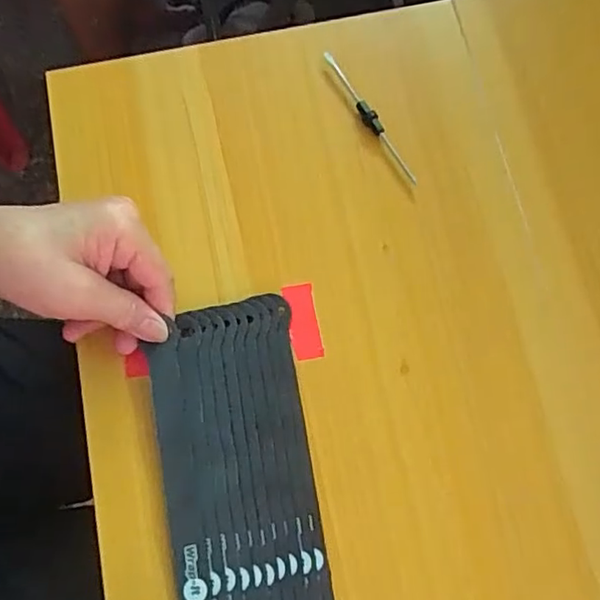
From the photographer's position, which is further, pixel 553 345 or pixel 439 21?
pixel 439 21

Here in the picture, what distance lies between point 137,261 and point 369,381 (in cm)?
15.2

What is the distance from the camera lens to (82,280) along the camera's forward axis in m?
0.30

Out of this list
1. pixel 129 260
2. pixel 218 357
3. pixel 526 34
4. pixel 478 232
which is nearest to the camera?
pixel 129 260

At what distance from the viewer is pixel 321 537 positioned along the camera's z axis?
1.065 feet

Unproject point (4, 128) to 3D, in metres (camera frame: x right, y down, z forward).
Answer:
(-0.433, -0.249, 0.872)

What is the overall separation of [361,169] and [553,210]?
136 millimetres

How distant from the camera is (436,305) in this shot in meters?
0.38

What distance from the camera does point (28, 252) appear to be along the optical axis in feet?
0.97

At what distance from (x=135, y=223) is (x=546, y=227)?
27.2 cm

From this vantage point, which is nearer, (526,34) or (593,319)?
(593,319)

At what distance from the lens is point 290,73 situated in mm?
428

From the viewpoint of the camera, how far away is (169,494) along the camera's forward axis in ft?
1.07

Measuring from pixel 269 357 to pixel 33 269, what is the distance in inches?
5.47

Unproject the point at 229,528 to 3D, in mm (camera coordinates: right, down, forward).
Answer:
(-40, 129, 323)

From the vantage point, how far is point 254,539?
1.057 ft

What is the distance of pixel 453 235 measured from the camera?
39.5 cm

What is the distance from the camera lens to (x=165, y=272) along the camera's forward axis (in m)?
0.33

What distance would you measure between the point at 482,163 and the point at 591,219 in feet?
0.27

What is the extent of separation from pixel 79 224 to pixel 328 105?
0.20m

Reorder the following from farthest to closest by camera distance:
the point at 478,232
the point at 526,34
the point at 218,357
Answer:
the point at 526,34
the point at 478,232
the point at 218,357

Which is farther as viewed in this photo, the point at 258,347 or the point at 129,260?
the point at 258,347

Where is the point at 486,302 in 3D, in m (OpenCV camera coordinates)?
(0.120, 0.002, 0.377)
